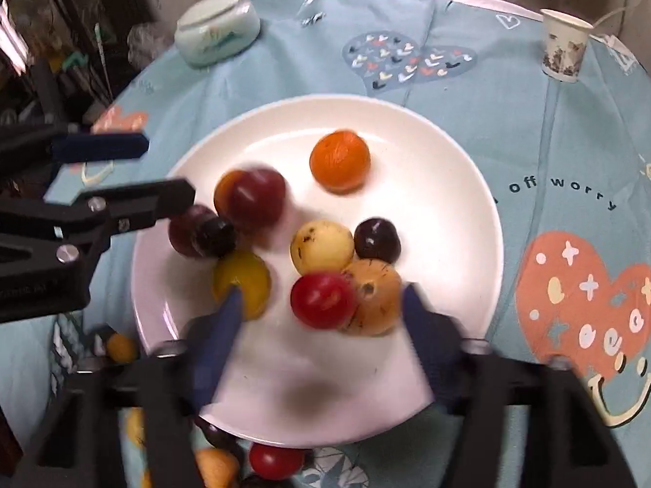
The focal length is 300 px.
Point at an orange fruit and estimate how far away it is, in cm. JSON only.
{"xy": [340, 160], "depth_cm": 19.9}
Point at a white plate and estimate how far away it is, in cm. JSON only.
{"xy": [296, 386], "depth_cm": 15.7}
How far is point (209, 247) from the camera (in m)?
0.174
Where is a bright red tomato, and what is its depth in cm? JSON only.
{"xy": [274, 463], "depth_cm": 11.8}
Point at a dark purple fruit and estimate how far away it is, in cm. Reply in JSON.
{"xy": [375, 235], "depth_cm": 17.3}
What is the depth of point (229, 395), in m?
0.152
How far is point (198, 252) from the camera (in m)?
0.181
